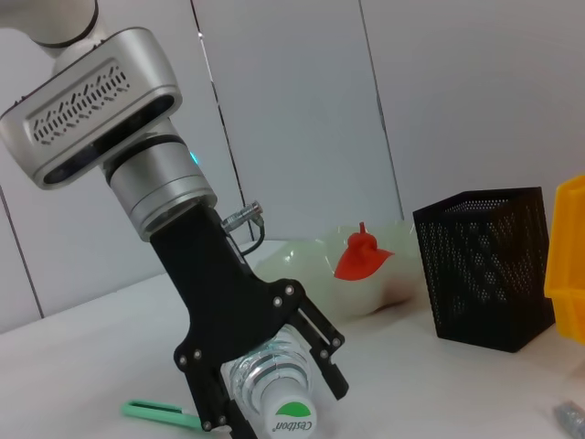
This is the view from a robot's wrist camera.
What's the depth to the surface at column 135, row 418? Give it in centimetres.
approximately 44.8 centimetres

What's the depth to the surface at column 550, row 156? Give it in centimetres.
approximately 59.6 centimetres

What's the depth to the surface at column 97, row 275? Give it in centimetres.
approximately 92.1 centimetres

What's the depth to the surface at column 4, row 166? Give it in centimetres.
approximately 83.7 centimetres

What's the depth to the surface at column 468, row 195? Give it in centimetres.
approximately 48.1 centimetres

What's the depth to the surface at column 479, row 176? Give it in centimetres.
approximately 66.7 centimetres

